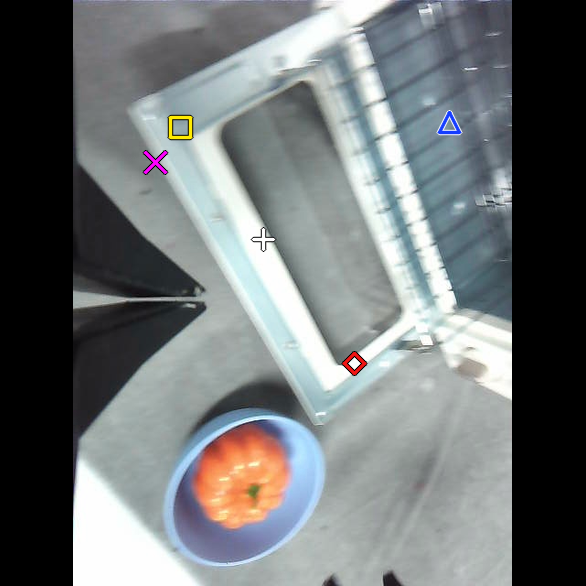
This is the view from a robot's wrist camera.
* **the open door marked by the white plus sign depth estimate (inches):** 12.6
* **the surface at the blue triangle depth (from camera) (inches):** 15.5
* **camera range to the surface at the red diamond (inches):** 15.3
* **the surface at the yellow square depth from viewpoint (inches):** 10.8
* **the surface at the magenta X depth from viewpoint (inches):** 12.3
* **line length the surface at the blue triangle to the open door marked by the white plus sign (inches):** 8.7
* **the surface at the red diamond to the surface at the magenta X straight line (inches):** 9.4
